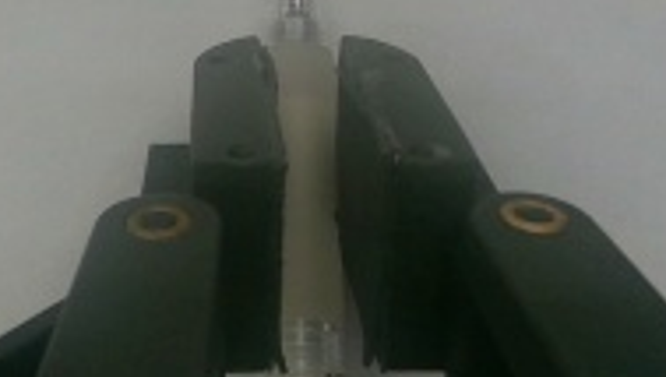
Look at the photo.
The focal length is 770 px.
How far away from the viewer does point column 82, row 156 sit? Approximately 11.2 centimeters.
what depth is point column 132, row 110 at Approximately 11.5 centimeters.
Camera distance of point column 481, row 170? Approximately 8.3 centimeters.
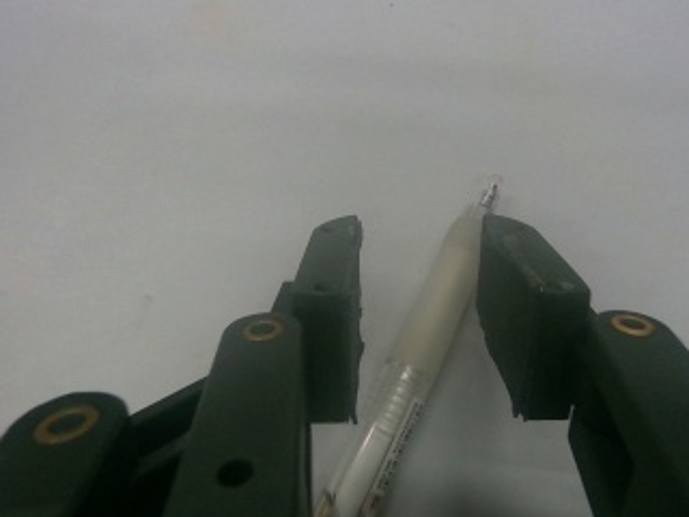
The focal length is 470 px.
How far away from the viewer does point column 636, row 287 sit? Approximately 11.4 centimeters.
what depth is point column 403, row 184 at Approximately 13.1 centimeters.
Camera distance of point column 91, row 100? Approximately 15.0 centimeters.
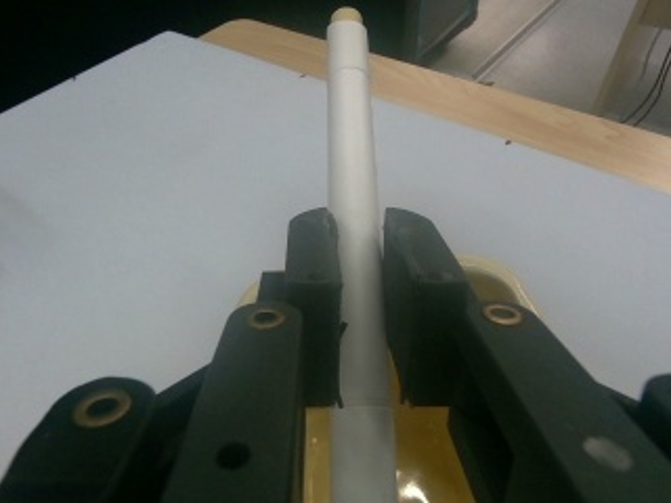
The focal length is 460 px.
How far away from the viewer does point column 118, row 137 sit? Approximately 37.6 centimeters.
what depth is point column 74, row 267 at Approximately 28.3 centimeters.
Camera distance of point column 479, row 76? Approximately 165.8 centimeters.
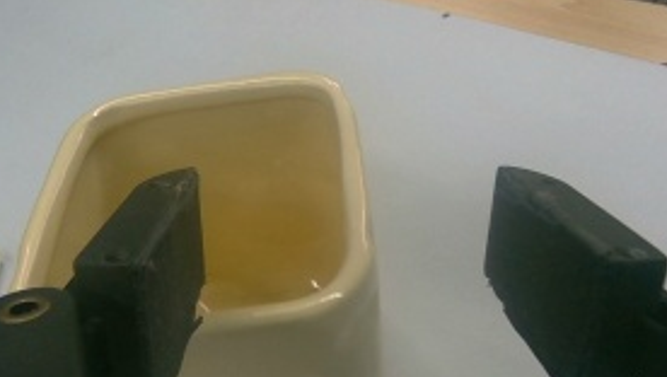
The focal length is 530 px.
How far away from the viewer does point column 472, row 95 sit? Approximately 30.8 centimeters.
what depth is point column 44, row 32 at Approximately 40.9 centimeters.
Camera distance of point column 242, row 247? Approximately 20.3 centimeters.
